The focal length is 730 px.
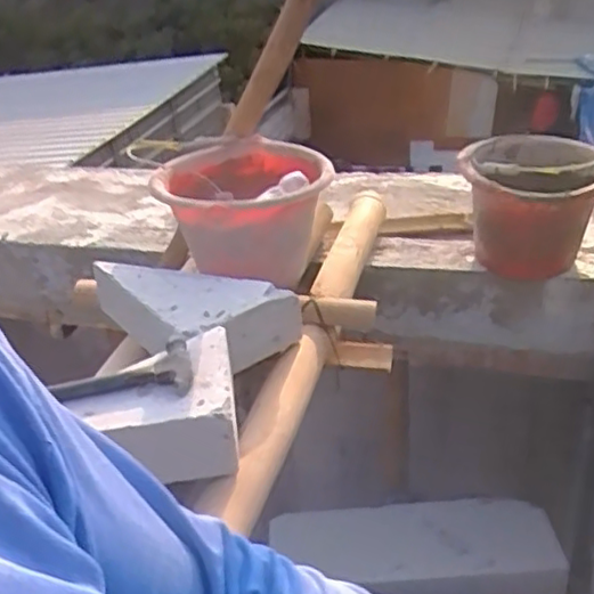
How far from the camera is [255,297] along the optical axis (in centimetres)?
103.7

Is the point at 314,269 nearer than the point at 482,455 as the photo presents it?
Yes

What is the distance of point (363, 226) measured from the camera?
142.5 centimetres

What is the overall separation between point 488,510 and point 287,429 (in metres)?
0.730

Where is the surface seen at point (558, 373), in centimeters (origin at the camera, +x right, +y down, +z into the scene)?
(51.4, 15.0, 143.9)

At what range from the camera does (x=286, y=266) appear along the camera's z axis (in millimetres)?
1170

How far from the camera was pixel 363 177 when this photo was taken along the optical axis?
1942 millimetres

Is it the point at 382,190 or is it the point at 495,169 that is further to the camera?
the point at 382,190

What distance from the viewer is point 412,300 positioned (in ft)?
4.711

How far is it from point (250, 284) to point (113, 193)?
1.197 metres

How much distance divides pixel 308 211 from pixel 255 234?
0.098 metres

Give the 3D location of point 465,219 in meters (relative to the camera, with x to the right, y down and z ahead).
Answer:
(0.371, -0.171, 1.606)

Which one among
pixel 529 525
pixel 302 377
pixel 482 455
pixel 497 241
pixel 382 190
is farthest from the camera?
pixel 482 455

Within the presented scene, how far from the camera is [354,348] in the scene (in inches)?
47.03

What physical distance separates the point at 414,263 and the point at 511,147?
284mm

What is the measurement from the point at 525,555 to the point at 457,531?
0.139 metres

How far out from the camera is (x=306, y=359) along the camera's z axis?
3.605ft

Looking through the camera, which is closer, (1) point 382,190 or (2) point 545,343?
(2) point 545,343

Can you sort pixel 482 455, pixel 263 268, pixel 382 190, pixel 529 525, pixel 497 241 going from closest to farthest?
pixel 263 268 → pixel 497 241 → pixel 529 525 → pixel 382 190 → pixel 482 455

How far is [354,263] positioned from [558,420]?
79.1cm

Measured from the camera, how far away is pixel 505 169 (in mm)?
1230

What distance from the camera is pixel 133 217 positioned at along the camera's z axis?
6.384 feet

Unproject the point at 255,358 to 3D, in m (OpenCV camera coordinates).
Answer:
(-0.059, 0.088, 1.046)
